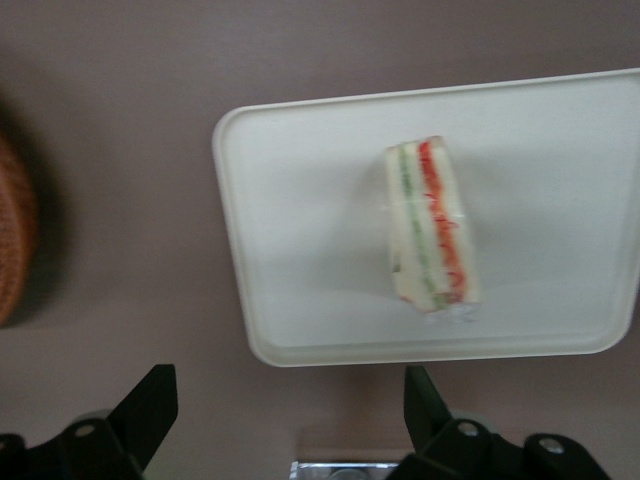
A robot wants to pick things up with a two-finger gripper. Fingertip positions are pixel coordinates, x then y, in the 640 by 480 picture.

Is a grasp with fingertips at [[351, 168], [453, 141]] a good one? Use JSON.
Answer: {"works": false, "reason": "slips"}

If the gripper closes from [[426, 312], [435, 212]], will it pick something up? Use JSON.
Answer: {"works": false, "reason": "slips"}

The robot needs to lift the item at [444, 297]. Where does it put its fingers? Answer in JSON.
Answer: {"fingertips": [[377, 237], [475, 222]]}

